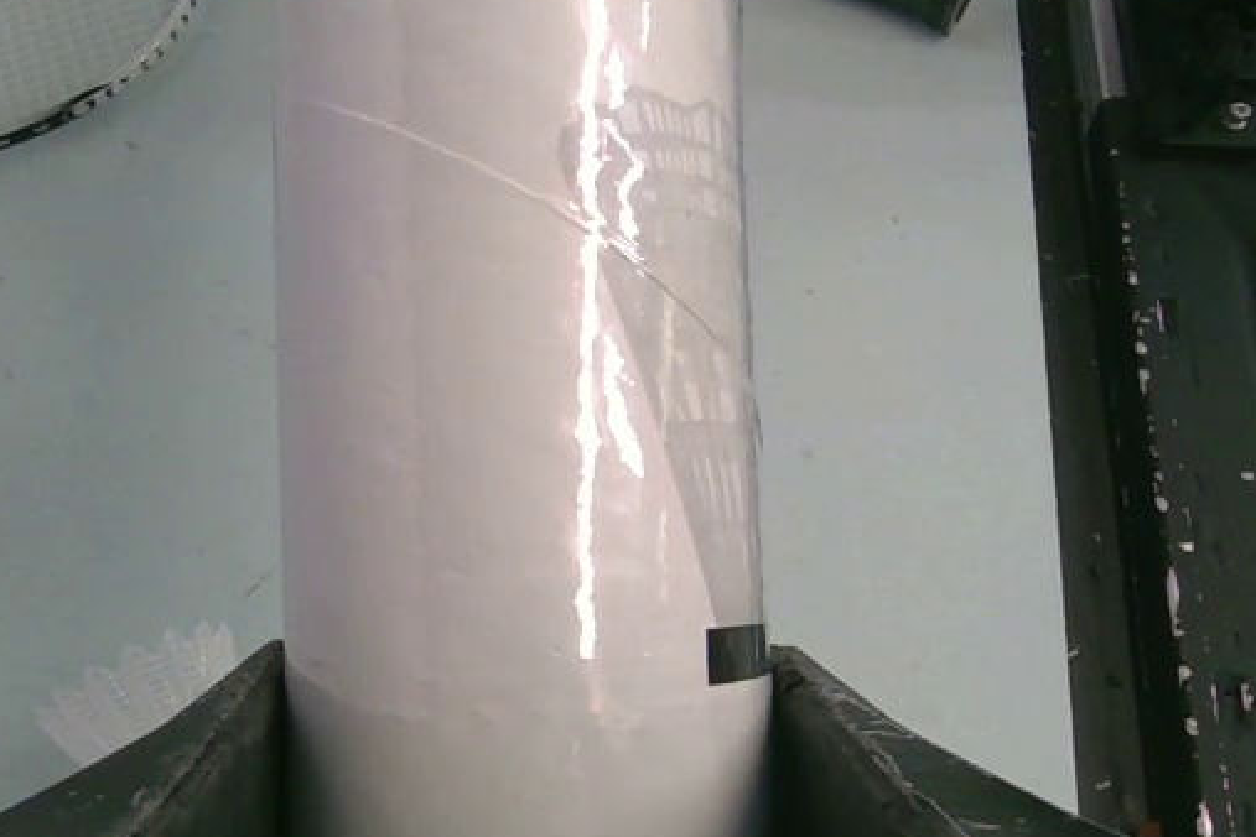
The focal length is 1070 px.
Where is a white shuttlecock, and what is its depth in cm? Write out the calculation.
Position in the image: (95, 716)
Endpoints: (53, 738), (232, 637)
Span in pixels = sqrt((232 - 53)^2 + (738 - 637)^2) = 206 px
Physical span ≈ 6.8 cm
Depth = focal length * physical span / span in pixels = 1070 * 6.8 / 206 = 35.3 cm
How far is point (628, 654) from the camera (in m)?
0.109
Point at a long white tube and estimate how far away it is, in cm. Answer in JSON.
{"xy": [518, 414], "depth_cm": 10.7}
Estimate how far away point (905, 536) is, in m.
0.372
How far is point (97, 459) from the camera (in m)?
0.408
